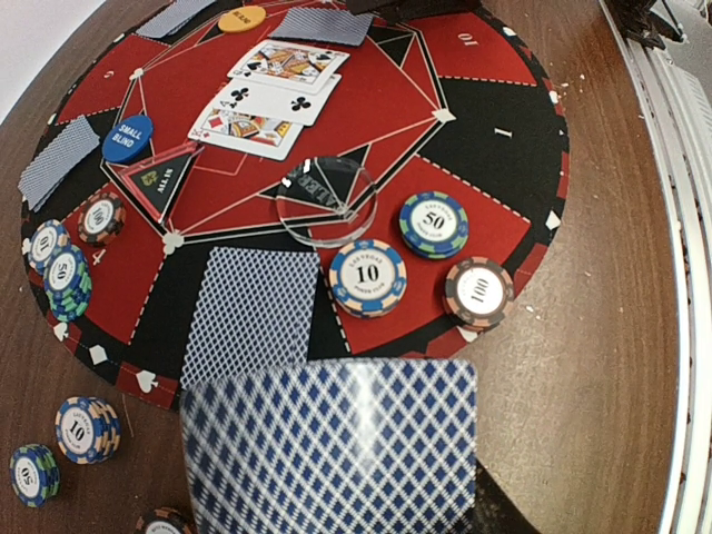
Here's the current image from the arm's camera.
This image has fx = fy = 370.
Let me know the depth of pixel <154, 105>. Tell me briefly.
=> Relative to the camera, pixel <154, 105> sits at a depth of 261 mm.
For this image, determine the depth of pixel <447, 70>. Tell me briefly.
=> From the lens, pixel <447, 70> is about 269 mm away.
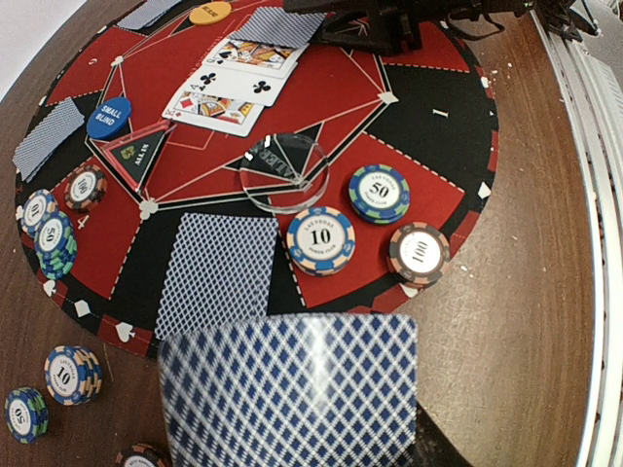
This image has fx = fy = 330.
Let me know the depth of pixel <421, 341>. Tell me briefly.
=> Relative to the camera, pixel <421, 341> sits at a depth of 187 mm.
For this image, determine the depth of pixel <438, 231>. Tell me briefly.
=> From the lens, pixel <438, 231> is about 209 mm away.
